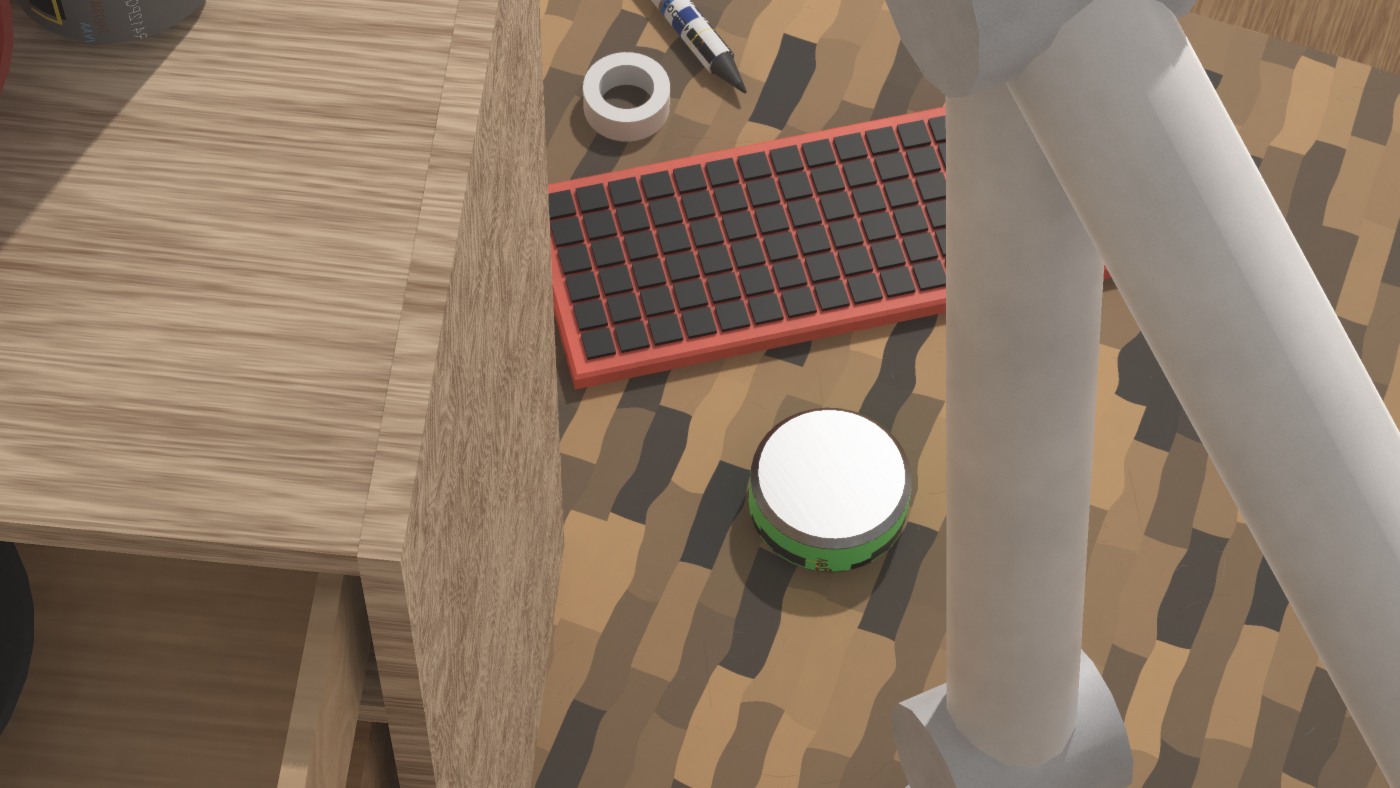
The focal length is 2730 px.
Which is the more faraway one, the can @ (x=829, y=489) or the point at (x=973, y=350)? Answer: the can @ (x=829, y=489)
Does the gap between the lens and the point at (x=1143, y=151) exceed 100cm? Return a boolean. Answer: false
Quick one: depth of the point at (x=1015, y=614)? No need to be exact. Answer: about 110cm
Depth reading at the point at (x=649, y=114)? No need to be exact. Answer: about 157cm
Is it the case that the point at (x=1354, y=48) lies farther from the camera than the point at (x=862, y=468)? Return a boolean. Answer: true
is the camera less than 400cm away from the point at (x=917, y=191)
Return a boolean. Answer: true
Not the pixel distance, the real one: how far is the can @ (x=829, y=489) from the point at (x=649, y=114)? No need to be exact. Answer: about 27cm
